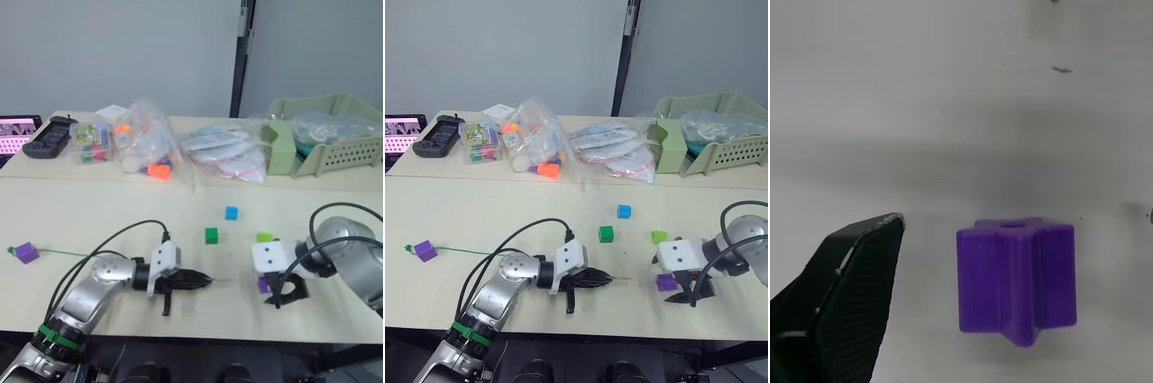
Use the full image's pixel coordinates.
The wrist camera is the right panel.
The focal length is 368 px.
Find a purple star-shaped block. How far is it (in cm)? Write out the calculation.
Position in the image: (1017, 273)
Opposite edges: (957, 284), (1074, 280)
Apparent span = sqrt((1074 - 957)**2 + (284 - 280)**2) = 117 px
Actual span ~ 3.1 cm
Distance from the camera = focal length * actual span / apparent span = 368 * 3.1 / 117 = 9.8 cm
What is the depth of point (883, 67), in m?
0.111
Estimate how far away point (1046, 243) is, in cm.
9.5
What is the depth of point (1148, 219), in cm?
11.7
